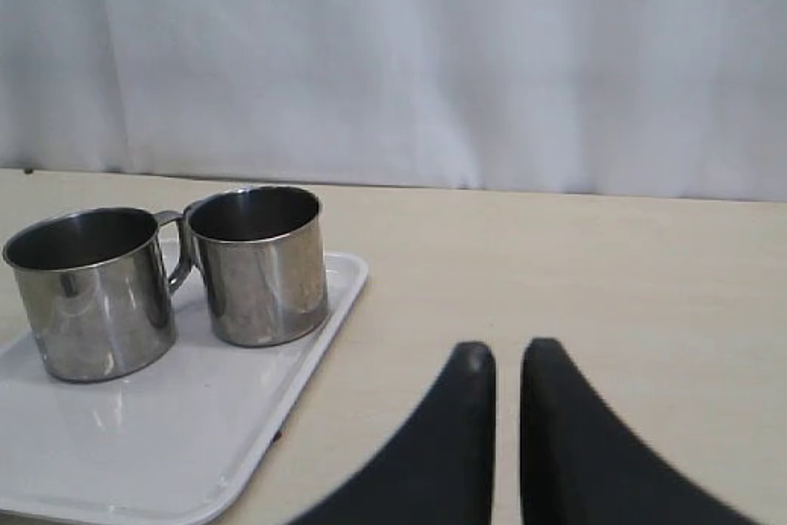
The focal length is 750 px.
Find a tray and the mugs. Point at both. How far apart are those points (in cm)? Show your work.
Tray: pixel (167, 451), depth ≈ 41.8 cm
Mugs: pixel (91, 290), depth ≈ 44.3 cm
Offset across the image ≈ 10.3 cm
Depth offset = 44.3 − 41.8 = 2.5 cm
Total distance = √(offset across the image² + depth offset²) = √(10.3² + 2.5²) = 10.6 cm
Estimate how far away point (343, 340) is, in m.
0.514
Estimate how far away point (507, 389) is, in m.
0.469
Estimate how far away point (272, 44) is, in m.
0.704
